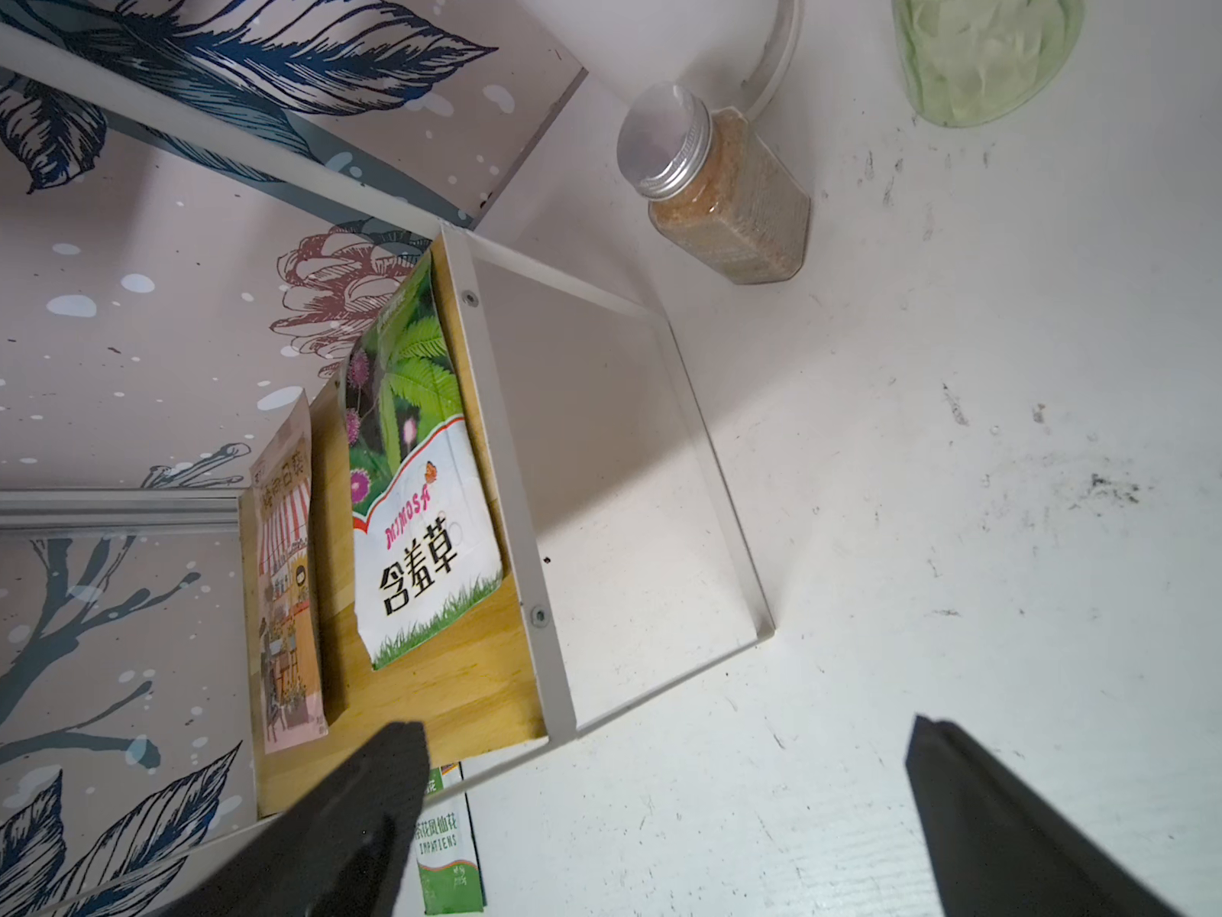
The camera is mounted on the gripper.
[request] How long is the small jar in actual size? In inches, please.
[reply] 4.6 inches
